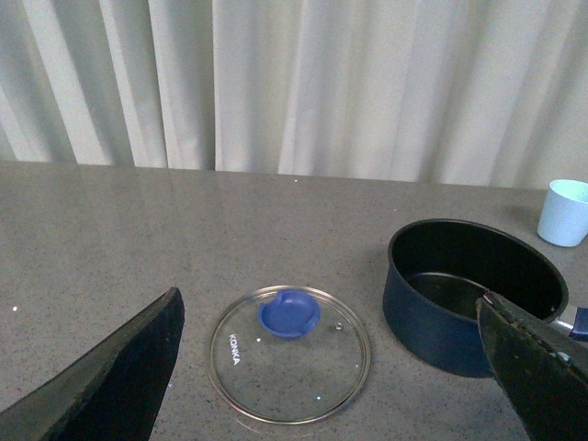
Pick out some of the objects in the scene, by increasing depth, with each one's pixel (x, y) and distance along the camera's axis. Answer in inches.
1. glass pot lid: [283, 355]; 14.5 in
2. dark blue pot: [437, 273]; 18.8 in
3. light blue cup: [563, 221]; 20.8 in

